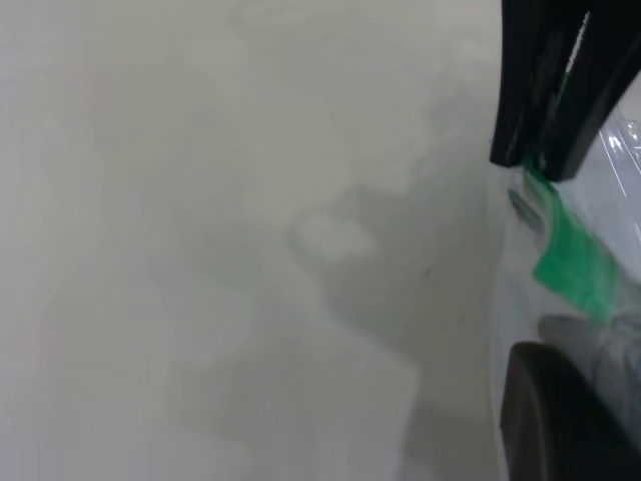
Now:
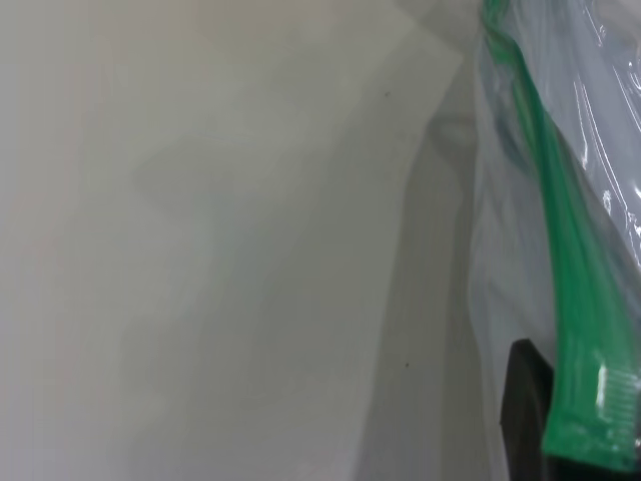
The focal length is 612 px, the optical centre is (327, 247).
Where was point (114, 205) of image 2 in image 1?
[155, 426]
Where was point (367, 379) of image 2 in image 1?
out of view
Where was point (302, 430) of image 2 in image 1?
out of view
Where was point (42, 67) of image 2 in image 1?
[85, 276]
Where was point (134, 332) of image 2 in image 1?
out of view
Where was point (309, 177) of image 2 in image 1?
[352, 378]
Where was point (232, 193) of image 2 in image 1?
[274, 403]
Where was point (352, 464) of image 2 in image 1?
out of view
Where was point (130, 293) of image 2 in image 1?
out of view
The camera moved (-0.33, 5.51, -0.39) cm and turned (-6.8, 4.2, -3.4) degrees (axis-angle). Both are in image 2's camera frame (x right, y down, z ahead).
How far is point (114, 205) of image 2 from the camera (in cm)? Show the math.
Same point in image 1: (155, 426)
Lens distortion: small
Corrected for the turn = (155, 426) rotated by (6.8, -4.2, 3.4) degrees = (102, 341)
Disparity in y = 341 - 205 = 136 px
Pixels from centre = 341 - 247 = 94 px
Depth = (focal length × move down - pixels from centre × move ahead) / disparity = (612 × 5.51 - 94 × (-0.39)) / 136 = (3372.12 - (-36.66)) / 136 = 3408.78 / 136 = 25.1 cm
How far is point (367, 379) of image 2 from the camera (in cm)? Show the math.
Same point in image 1: out of view, so can't triangulate
Depth by eye ≈ 22.8 cm
